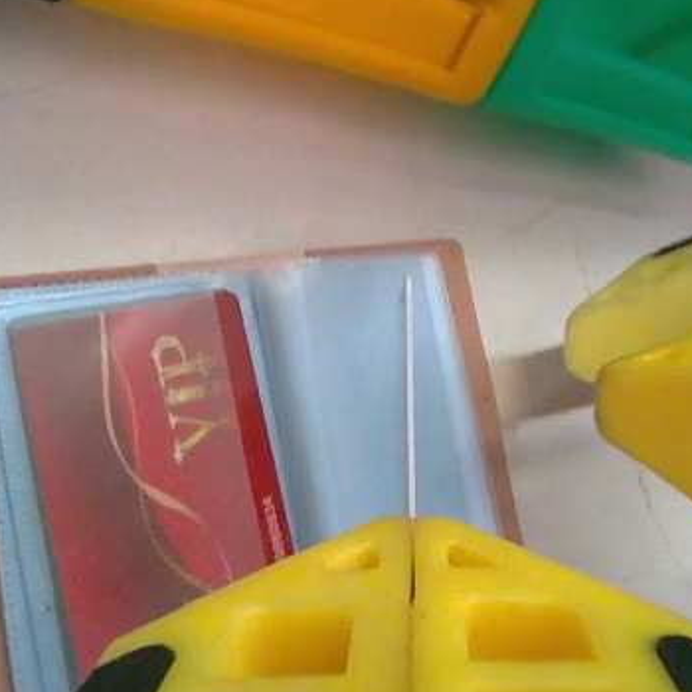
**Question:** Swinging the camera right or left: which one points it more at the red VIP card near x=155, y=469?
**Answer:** left

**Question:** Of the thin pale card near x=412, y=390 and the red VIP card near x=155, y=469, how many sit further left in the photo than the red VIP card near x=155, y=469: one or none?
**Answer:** none

